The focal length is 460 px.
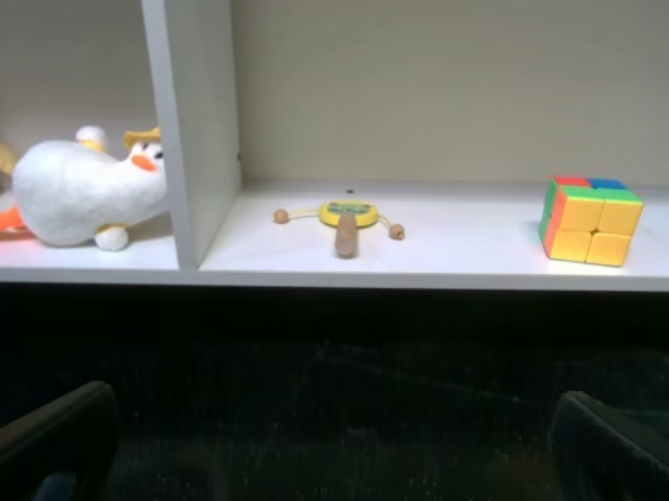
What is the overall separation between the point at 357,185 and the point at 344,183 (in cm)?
1.4

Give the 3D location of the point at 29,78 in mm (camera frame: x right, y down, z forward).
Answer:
(-292, -165, 436)

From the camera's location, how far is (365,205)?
0.40m

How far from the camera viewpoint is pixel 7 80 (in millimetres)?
436

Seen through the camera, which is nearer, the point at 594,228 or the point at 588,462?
the point at 588,462

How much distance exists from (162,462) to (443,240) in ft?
0.82

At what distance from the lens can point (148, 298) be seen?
44.0 cm

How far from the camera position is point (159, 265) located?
1.017 ft

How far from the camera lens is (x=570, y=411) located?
91 mm

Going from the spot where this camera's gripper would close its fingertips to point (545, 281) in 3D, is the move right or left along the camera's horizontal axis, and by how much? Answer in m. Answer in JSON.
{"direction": "right", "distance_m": 0.143}

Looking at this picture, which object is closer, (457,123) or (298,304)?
(298,304)

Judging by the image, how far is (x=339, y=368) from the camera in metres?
0.36

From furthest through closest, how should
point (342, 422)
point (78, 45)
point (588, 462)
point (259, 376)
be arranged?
point (78, 45), point (259, 376), point (342, 422), point (588, 462)

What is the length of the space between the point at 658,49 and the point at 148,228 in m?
0.50

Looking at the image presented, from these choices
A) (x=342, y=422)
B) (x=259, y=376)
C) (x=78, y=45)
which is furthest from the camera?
(x=78, y=45)

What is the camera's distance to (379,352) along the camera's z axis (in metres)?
0.37

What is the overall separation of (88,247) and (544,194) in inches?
16.51

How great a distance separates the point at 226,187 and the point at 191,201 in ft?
0.35

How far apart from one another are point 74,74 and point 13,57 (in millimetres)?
56

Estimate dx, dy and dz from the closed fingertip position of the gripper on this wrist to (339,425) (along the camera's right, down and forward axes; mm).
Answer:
(3, 87, 207)

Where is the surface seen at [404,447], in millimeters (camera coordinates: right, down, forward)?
(45, 127, 291)

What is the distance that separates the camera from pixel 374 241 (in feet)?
1.17

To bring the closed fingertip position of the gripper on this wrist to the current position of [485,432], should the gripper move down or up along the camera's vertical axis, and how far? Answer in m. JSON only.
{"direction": "down", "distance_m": 0.090}

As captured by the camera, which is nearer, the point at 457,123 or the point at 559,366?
the point at 559,366

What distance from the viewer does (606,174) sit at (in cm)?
49.4

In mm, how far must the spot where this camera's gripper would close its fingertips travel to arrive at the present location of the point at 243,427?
231

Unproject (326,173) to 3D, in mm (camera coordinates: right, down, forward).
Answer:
(-8, -85, 502)
